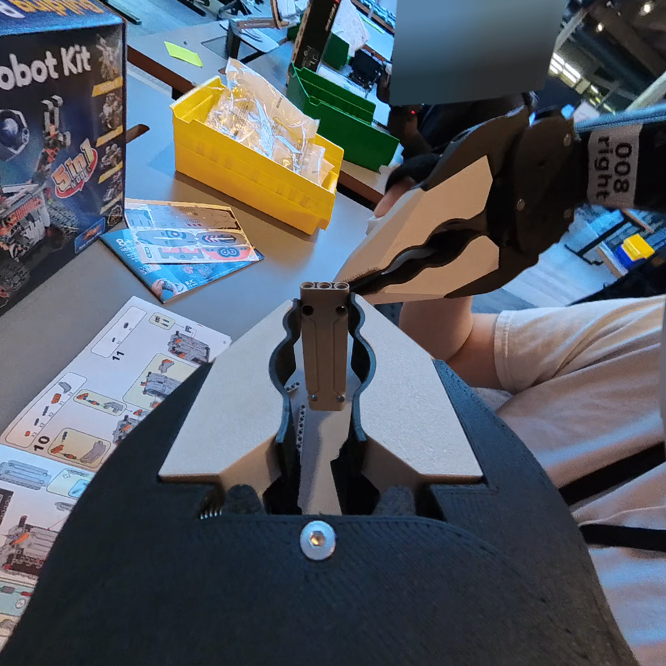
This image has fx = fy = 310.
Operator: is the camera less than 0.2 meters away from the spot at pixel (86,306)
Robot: No
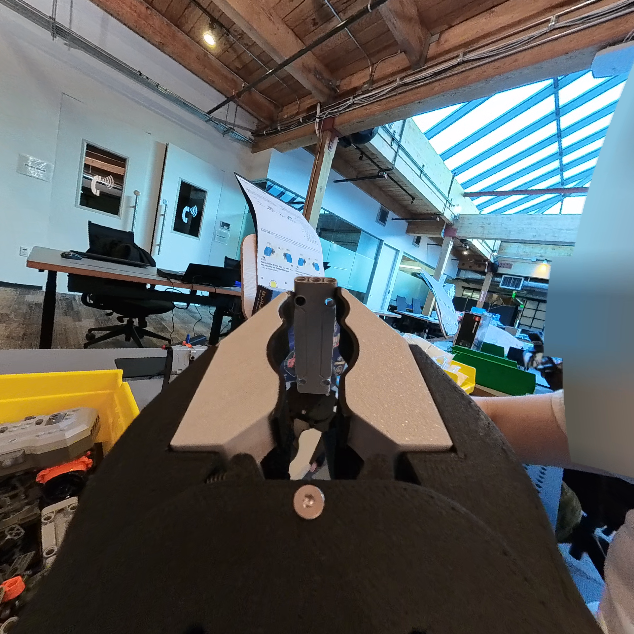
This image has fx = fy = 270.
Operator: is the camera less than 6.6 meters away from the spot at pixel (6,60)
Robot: Yes
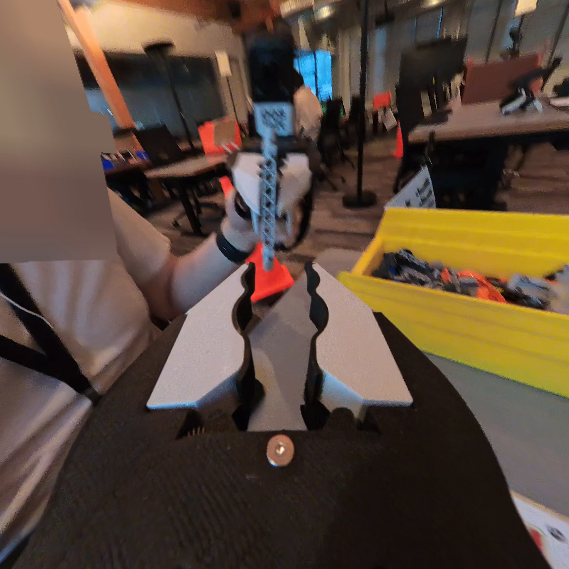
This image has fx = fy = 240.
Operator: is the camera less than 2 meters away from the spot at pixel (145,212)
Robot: No
